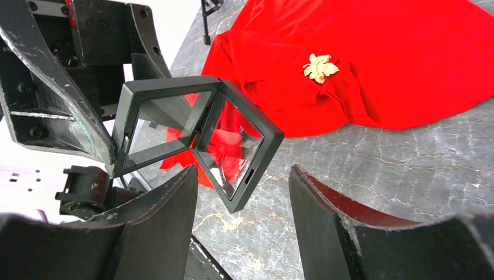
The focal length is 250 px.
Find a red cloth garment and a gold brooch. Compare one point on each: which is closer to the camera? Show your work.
Red cloth garment: pixel (409, 49), depth ≈ 25.0 cm
Gold brooch: pixel (320, 68), depth ≈ 30.6 cm
Comparison: 25.0 < 30.6
Closer to the camera: red cloth garment
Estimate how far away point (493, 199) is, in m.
0.175
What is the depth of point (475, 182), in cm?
18.4
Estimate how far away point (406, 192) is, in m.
0.212
